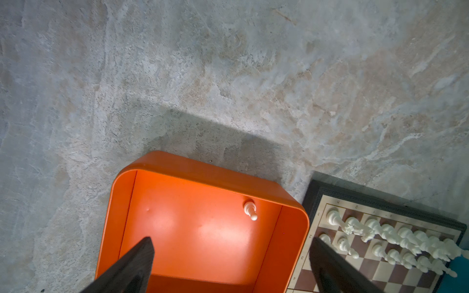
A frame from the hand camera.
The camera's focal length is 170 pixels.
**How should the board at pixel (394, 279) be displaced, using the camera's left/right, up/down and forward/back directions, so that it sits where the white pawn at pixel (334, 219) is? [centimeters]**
left by 12.6 cm; up by 10.7 cm; back by 4.9 cm

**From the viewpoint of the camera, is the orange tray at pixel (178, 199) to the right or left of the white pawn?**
left

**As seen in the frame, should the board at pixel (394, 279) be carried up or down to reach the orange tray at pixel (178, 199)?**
up

